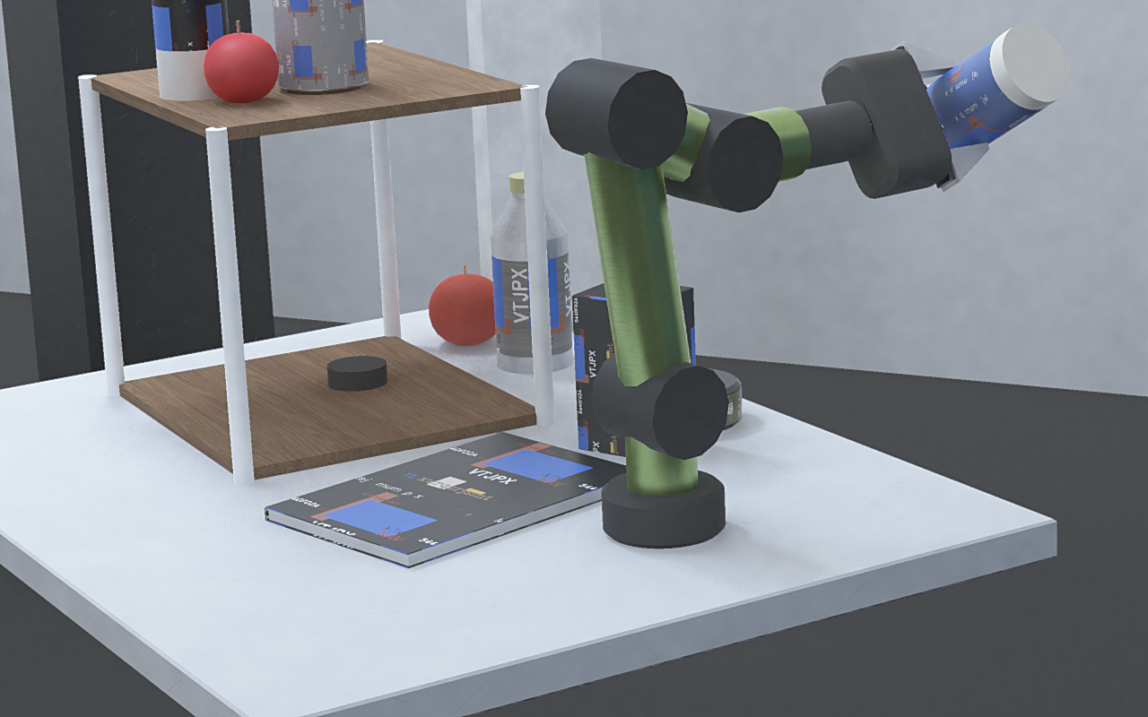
What is the range offset of the bottle @ (517, 286) behind the spot at pixel (143, 526)? (in m) Answer: ~0.34 metres
How far back from the lens is the cap @ (357, 373)? (in m) Answer: ~2.38 metres
Which of the two, the spot at pixel (661, 545) or the spot at pixel (397, 67), is further from the camera? Answer: the spot at pixel (397, 67)
